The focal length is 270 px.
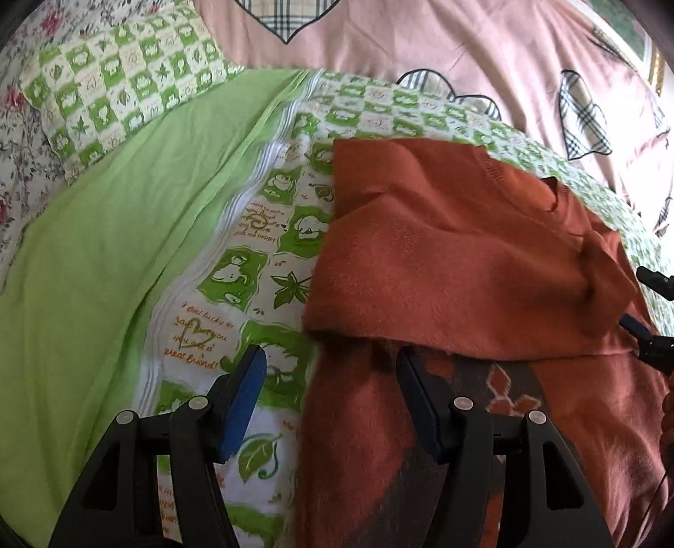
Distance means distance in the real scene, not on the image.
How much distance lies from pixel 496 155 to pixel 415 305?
0.313 m

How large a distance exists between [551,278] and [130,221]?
317 mm

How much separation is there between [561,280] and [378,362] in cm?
15.1

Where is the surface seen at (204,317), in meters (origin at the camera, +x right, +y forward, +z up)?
(-0.069, 0.128, -0.023)

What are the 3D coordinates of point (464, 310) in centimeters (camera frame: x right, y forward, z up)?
(6.7, 13.0, -1.9)

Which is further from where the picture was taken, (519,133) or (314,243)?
(519,133)

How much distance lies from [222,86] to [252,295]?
1.306 ft

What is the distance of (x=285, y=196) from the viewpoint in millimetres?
203

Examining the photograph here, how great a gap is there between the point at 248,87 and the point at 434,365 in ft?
1.420

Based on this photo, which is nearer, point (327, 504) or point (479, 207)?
point (327, 504)

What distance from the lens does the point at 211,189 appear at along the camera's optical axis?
19.9 cm

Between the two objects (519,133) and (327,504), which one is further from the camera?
(519,133)

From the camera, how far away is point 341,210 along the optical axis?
176 millimetres

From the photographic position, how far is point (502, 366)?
0.411ft

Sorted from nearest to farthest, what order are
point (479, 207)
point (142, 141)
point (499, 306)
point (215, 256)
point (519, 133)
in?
point (499, 306), point (215, 256), point (479, 207), point (142, 141), point (519, 133)

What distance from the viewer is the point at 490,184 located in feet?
0.800

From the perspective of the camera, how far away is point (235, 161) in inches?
8.79

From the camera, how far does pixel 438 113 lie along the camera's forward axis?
0.324 meters

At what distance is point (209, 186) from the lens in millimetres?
201

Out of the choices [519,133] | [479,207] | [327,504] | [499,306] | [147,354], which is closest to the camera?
[327,504]

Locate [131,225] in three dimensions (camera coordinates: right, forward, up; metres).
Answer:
(-0.159, 0.163, 0.039)

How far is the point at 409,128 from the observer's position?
289mm

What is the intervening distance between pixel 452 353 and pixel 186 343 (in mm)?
132
